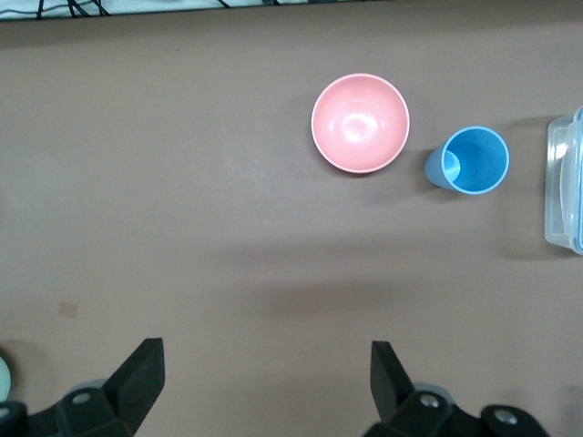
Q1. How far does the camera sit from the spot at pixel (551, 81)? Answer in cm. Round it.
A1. 53 cm

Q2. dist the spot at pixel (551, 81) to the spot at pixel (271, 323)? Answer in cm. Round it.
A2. 57 cm

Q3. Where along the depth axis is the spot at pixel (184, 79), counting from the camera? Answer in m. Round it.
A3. 0.54 m

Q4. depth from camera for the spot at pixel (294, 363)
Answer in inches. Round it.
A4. 22 in

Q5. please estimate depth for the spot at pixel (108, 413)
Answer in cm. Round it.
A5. 10 cm

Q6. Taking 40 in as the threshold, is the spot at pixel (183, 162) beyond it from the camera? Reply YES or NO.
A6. NO

